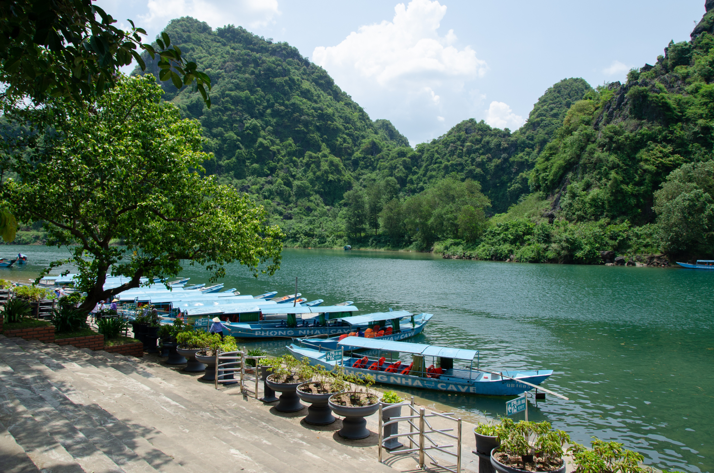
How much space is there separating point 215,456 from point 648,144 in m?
87.4

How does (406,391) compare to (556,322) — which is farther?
(556,322)

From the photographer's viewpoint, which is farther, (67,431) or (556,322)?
(556,322)

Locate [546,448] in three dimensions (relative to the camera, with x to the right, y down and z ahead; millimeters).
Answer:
(2835, 3174, 6156)

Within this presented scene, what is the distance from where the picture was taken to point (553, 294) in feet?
135

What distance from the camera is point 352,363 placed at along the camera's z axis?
1911 cm

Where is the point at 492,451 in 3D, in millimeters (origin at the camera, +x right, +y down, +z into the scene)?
(2158, 3423, 6551)

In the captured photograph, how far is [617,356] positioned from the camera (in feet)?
73.9

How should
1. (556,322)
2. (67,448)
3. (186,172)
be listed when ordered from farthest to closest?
(556,322)
(186,172)
(67,448)

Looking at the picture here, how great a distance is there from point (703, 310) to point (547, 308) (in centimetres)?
1214

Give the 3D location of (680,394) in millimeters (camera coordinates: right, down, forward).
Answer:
(13662, 6669, 17344)

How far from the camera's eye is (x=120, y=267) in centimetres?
1416

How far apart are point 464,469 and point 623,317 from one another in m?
30.0

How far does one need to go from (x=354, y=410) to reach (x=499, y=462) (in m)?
2.70

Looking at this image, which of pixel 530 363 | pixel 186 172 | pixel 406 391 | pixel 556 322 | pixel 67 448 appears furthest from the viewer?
pixel 556 322

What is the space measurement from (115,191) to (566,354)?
75.9 ft

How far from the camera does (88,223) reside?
13.6 m

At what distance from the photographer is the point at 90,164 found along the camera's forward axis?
12633 mm

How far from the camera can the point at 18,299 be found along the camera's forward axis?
1320cm

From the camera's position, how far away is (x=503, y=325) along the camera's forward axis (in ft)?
97.7

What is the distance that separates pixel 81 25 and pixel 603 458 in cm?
889

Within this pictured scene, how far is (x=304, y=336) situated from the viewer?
26.0 meters

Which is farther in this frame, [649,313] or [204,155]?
[649,313]
